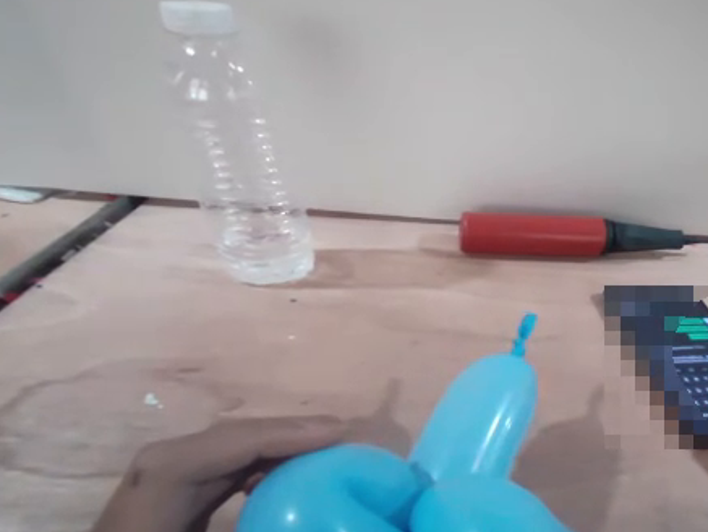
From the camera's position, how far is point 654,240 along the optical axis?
40.4cm

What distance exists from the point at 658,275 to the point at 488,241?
0.488ft

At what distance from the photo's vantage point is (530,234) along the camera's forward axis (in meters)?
0.41

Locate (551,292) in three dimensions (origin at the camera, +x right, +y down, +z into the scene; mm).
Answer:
(150, 27, 380)

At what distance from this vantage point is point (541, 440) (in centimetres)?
27.1

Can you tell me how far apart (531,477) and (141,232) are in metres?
0.39

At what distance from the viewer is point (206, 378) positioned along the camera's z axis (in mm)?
334

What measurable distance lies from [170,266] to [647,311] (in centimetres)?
36.2

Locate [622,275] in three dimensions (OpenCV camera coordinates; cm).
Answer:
(21.7, 1.1, 39.1)

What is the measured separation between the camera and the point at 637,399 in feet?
0.94

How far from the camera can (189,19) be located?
0.28 meters

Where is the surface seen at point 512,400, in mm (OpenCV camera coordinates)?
(65, 74, 208)

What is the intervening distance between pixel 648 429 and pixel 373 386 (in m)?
0.16

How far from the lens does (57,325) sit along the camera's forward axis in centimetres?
38.6

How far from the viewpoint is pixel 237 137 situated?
0.34 meters

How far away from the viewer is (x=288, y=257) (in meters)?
0.40
